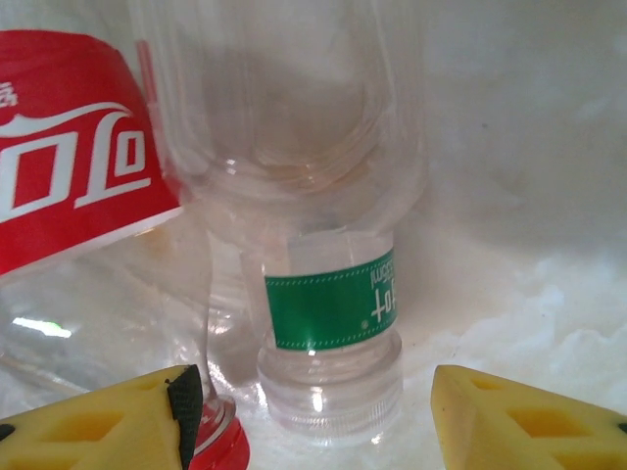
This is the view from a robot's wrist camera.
[request] Give me the depth of the point at (x=548, y=158). In inches, please. Number only.
[reply] 4.7
[request] What's the z-distance of the point at (x=418, y=266) from the camera? In inches, please. Number only.
[reply] 5.2
[request] The point at (x=302, y=428) is it farther from camera than the point at (x=340, y=100)? (yes/no)
[reply] no
